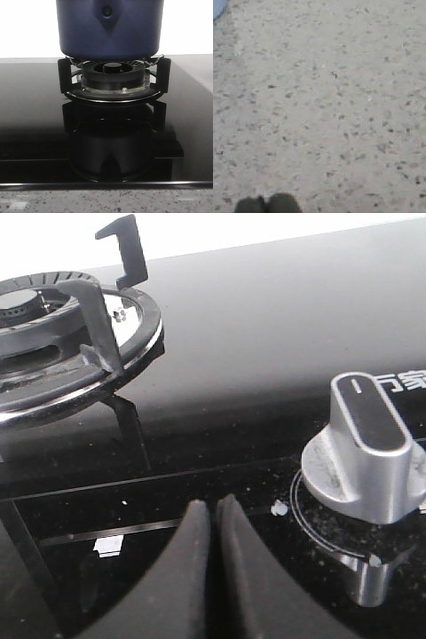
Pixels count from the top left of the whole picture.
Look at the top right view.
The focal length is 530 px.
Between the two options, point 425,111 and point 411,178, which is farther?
point 425,111

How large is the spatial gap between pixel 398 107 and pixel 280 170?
0.170 feet

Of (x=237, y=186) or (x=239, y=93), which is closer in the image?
(x=237, y=186)

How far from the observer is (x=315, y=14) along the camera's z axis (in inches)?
9.84

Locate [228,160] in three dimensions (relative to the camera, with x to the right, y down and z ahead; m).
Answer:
(-0.030, 0.018, 0.176)

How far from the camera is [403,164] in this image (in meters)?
0.175

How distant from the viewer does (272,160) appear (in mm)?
176

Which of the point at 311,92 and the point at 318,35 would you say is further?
the point at 318,35

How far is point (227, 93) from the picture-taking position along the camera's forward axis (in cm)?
20.4

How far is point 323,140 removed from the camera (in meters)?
0.184

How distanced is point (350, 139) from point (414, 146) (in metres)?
0.021

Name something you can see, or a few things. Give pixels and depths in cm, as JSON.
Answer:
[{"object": "speckled counter", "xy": [388, 92], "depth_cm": 20.5}]

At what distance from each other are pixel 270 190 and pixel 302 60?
7.1 cm

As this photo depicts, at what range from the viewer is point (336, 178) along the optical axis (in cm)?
17.0

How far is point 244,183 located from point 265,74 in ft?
0.193

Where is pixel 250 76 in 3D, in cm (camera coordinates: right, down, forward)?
(-2.8, -1.2, 21.2)

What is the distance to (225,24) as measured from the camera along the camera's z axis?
24.4 cm

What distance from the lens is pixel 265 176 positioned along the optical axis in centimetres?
17.1
